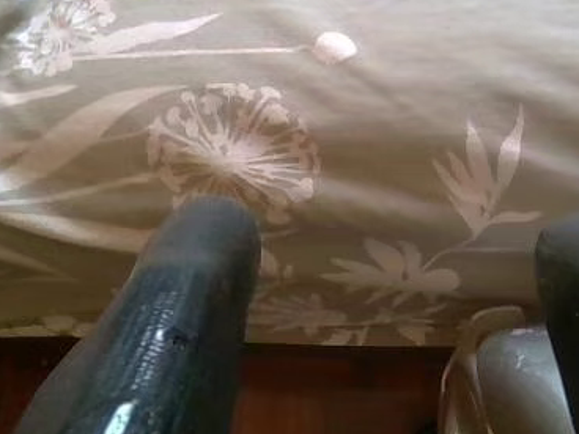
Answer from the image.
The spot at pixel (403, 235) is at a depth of 33.3 cm.
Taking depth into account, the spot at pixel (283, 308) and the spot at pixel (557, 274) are 34.0 cm apart.
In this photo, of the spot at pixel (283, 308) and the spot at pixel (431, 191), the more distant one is the spot at pixel (283, 308).
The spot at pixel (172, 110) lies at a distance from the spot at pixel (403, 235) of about 13.6 cm.
